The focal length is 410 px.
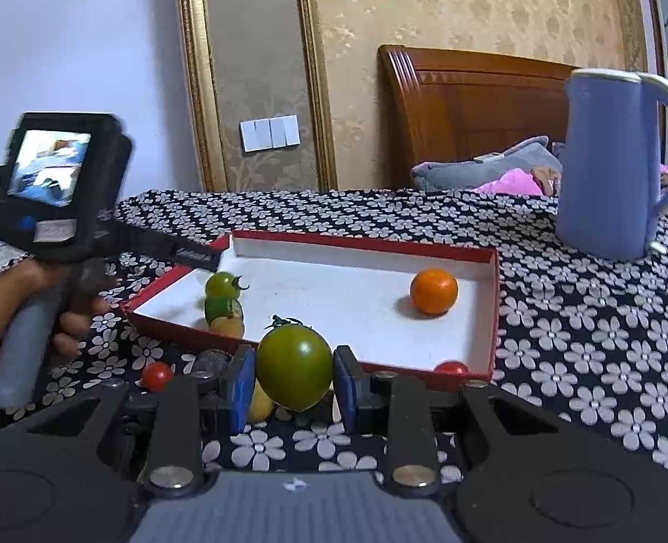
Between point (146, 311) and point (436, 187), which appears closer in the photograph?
point (146, 311)

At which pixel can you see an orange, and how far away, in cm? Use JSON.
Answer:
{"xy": [434, 291], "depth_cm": 34.7}

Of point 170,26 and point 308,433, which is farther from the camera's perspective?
point 170,26

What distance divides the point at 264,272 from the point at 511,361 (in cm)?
28.1

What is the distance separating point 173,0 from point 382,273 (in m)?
1.085

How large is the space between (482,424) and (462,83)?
1.496m

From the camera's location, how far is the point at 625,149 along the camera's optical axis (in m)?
0.386

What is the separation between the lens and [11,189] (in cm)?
18.8

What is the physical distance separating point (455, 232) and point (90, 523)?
55.0 cm

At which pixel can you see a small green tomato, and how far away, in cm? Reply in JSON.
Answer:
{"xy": [222, 285], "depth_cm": 36.6}

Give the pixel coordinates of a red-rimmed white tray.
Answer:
(491, 298)

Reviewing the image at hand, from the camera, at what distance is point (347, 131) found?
1282mm

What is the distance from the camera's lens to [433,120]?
1.283 metres

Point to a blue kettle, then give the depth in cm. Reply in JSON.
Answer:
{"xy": [618, 165], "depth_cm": 39.8}

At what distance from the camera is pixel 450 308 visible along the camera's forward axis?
0.366m

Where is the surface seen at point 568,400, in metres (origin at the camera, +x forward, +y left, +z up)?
(0.247, -0.167, -0.091)

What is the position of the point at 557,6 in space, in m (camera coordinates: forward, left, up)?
(1.517, -1.160, 1.289)

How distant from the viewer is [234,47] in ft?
3.342

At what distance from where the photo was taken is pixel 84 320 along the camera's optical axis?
0.231 metres

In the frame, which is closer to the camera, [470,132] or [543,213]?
[543,213]

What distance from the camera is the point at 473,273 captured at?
0.401m

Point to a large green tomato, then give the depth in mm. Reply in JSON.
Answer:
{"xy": [295, 367], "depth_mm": 128}
